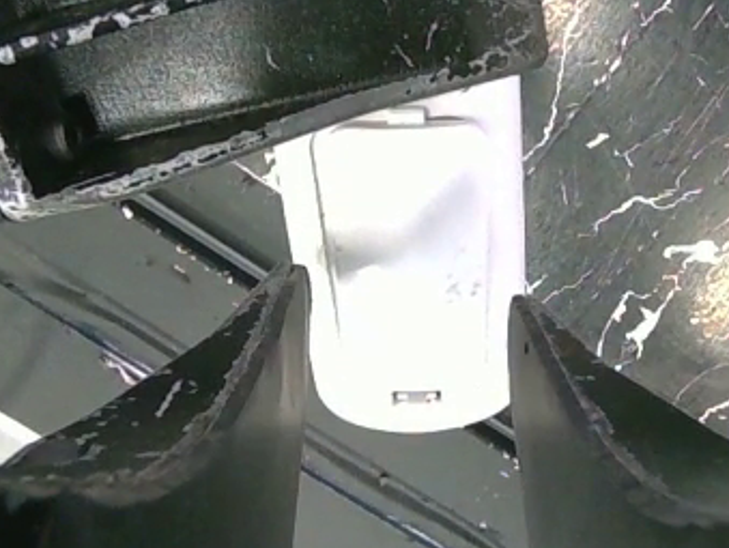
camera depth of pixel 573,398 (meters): 0.098
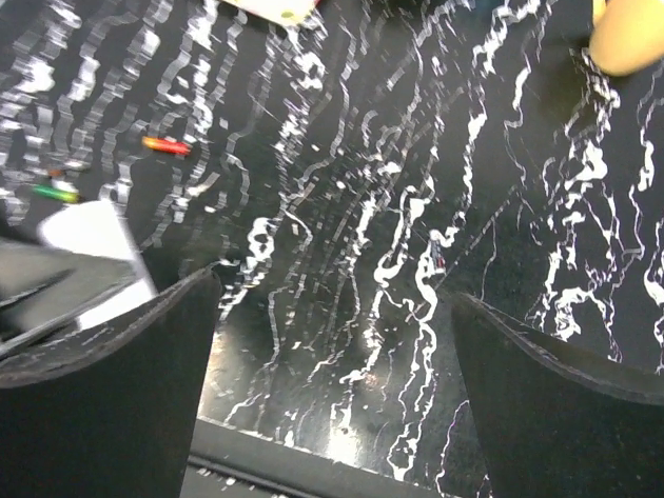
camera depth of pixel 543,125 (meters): 0.427
